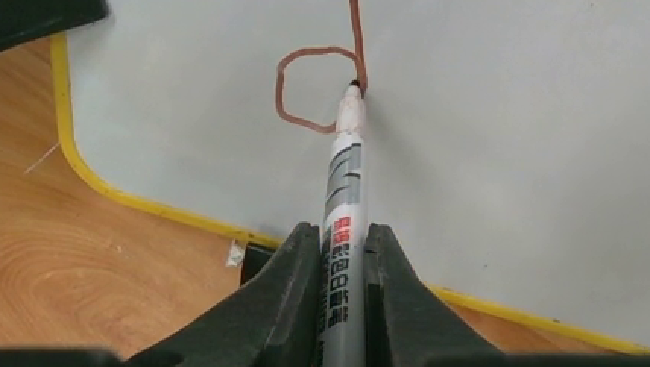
Operator: Which one is more distant from the lens: the spot at pixel column 400, row 317 or the spot at pixel column 425, row 181?
a) the spot at pixel column 400, row 317
b) the spot at pixel column 425, row 181
Robot: b
Operator: Estimate the camera's range to the spot at pixel column 135, row 199.
a) 10 in
b) 82 in
c) 20 in
d) 41 in
Robot: a
Operator: The spot at pixel column 137, row 164 — depth?
a) 35 in
b) 18 in
c) 9 in
Robot: c
Operator: How much distance separates the camera from the spot at pixel column 0, row 93?
a) 12 in
b) 20 in
Robot: a
Operator: Taking 20 in as the threshold, is the spot at pixel column 315, row 208 beyond it from the camera?
a) No
b) Yes
Robot: a
